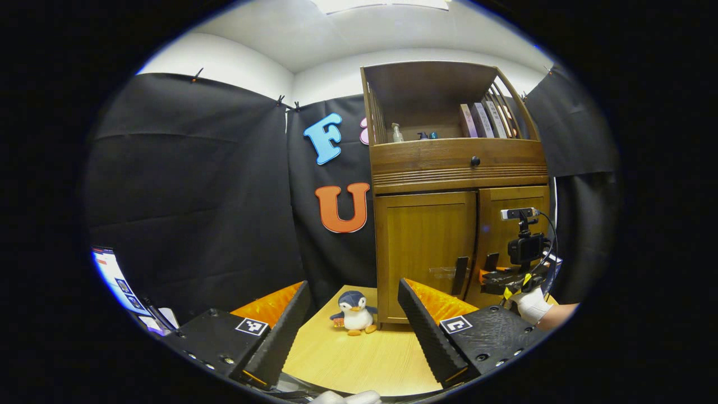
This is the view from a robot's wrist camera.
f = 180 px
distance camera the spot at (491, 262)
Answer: 35.7 centimeters
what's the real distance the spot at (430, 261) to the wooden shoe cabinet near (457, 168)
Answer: 27.8 centimeters
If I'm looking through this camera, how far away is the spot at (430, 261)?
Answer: 42.2 centimeters
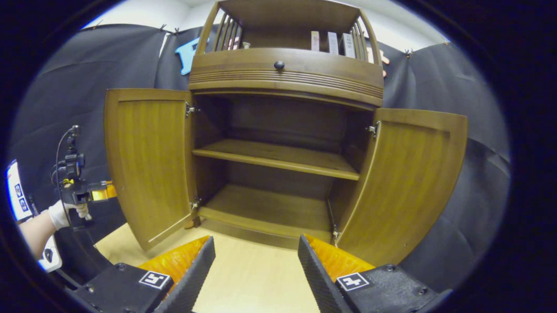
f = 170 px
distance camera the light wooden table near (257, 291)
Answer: 34.3 centimeters
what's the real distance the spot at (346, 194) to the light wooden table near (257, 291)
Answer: 47.5 centimeters
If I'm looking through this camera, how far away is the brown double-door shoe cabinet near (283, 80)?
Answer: 40.4 centimeters
